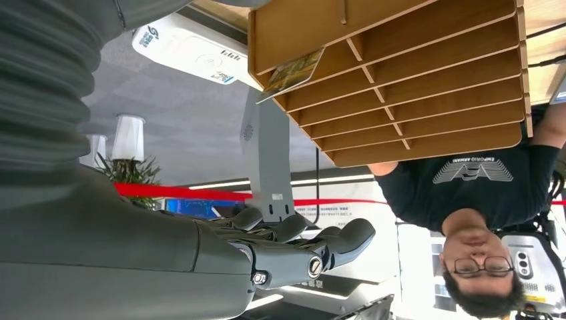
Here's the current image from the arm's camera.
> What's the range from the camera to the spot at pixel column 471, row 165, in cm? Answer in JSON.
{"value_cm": 78.8}
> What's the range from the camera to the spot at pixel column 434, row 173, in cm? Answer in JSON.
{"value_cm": 80.4}
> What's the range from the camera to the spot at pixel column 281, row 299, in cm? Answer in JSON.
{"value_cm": 551.0}
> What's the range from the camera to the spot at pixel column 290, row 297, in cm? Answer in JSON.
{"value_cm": 553.7}
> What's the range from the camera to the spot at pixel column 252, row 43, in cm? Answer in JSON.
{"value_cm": 27.5}
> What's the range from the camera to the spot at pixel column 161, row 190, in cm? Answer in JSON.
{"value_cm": 130.7}
